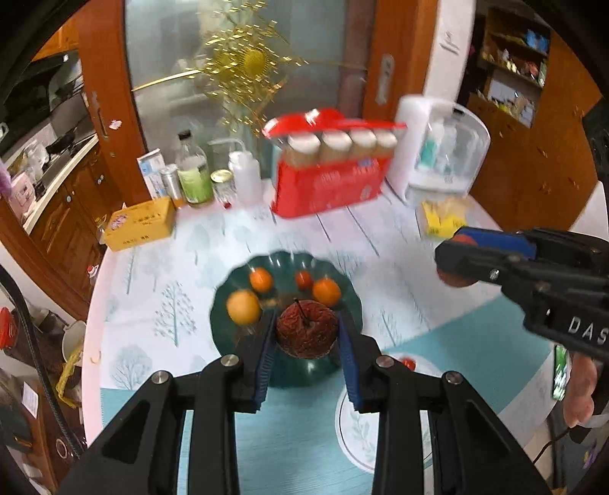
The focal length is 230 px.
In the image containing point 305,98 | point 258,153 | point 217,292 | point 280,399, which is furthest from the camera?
point 258,153

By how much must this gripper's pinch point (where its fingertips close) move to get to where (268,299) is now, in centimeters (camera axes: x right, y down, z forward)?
(-5.8, 3.4, 25.5)

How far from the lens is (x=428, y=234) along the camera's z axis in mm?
485

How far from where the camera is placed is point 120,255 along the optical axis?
1.405 feet

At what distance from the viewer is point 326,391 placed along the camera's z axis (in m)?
0.300

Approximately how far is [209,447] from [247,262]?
37.5 cm

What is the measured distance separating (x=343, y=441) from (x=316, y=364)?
0.417 feet

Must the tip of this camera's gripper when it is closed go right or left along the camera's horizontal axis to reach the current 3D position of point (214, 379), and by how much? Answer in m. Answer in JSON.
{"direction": "left", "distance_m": 0.028}

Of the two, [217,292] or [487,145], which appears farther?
[487,145]

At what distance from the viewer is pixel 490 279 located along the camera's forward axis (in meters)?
0.089

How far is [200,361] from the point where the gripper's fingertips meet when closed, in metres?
0.273

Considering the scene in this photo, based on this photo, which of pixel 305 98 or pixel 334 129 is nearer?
pixel 334 129

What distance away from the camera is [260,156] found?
23.17 inches

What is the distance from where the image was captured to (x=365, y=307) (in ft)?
1.281

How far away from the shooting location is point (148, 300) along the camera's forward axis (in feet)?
1.207

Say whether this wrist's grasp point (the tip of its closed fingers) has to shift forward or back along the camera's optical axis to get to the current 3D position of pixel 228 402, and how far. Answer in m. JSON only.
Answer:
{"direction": "back", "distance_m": 0.072}

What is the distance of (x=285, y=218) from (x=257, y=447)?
446 mm

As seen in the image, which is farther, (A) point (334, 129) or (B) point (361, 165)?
(B) point (361, 165)

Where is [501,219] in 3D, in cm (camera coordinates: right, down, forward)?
(140.8, -27.3, 120.7)

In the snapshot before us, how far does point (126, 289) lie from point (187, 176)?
0.276 metres

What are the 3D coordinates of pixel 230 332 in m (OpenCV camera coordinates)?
(-0.111, 0.114, 0.333)

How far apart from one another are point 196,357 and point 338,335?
0.304 m

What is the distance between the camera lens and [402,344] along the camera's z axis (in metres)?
0.348

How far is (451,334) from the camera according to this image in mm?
355

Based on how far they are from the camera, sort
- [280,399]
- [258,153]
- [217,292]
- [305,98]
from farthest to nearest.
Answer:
[258,153]
[305,98]
[217,292]
[280,399]

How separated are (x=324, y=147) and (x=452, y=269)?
36.2 centimetres

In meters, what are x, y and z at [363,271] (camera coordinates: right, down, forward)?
(0.115, 0.025, 0.439)
